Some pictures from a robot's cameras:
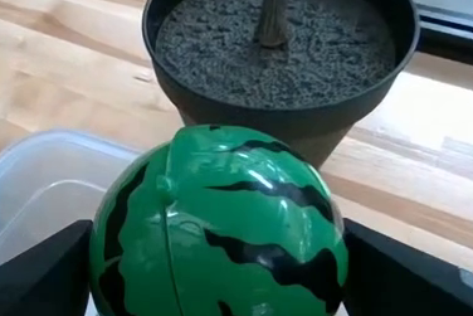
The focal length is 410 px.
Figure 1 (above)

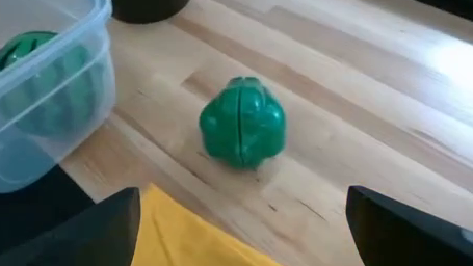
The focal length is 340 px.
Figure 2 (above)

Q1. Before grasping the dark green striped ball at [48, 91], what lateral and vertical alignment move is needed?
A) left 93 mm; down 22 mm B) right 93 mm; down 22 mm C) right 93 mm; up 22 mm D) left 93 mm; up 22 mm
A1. D) left 93 mm; up 22 mm

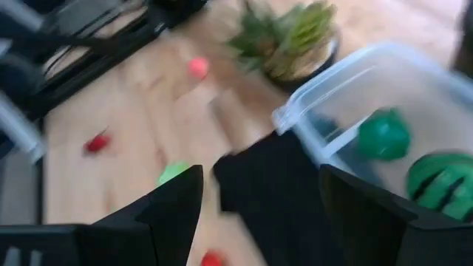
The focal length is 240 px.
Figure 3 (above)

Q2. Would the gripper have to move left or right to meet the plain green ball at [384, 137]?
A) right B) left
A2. A) right

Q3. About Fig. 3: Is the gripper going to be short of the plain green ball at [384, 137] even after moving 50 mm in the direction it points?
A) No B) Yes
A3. B) Yes

